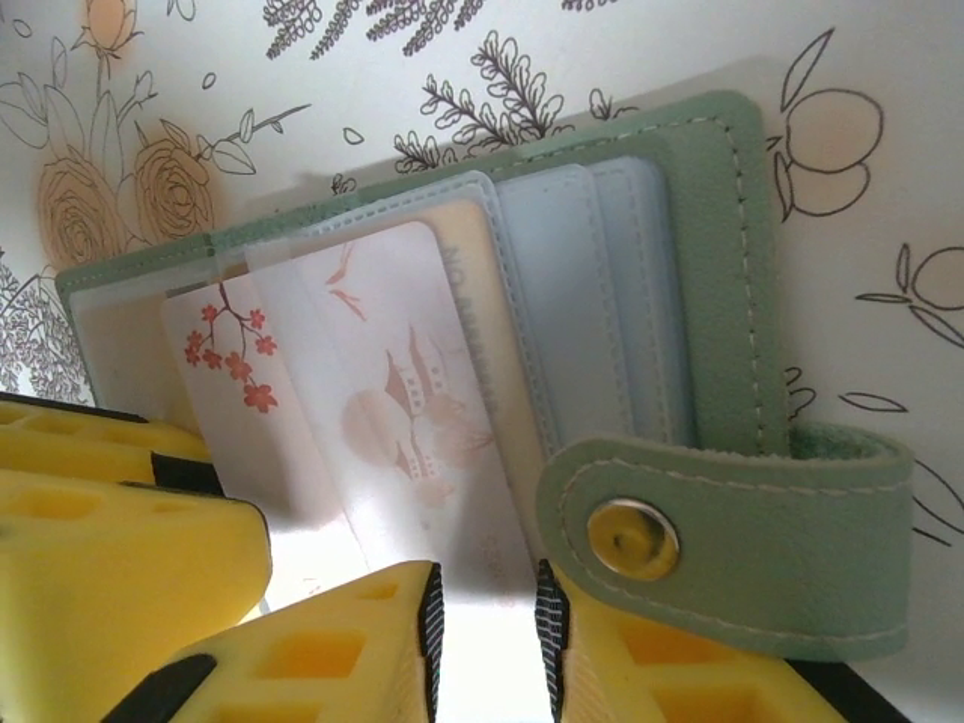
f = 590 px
Query: Which piece, left or right, would the snap land in if the picture were sliced top to bottom at a point between the white blossom card at (354, 422) and the snap? Return JSON.
Result: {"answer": "right"}
Query: Which of the snap or the white blossom card at (354, 422) could be slid right, as the camera sees it, without getting any closer to the other? Return JSON.
Result: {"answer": "the snap"}
Query: If the image were displayed upside down on a monitor, which of the snap or the white blossom card at (354, 422) would a viewer see further down the screen? Return JSON.
Result: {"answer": "the white blossom card"}
